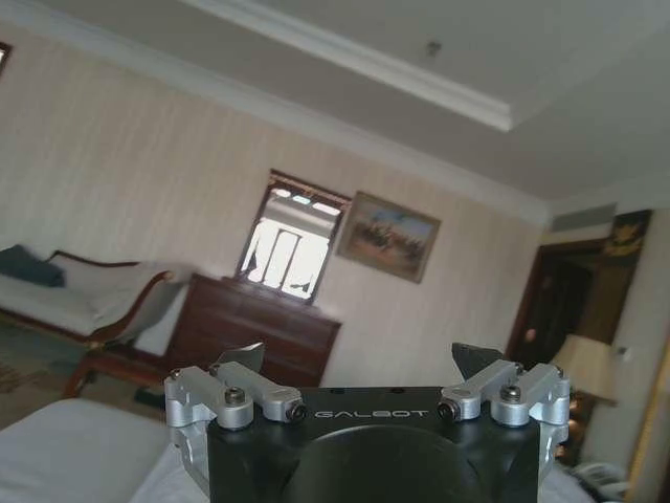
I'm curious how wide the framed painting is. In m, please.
Approximately 0.80 m.
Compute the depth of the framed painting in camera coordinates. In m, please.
I'd estimate 3.53 m.
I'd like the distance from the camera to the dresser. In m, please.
About 2.95 m from the camera.
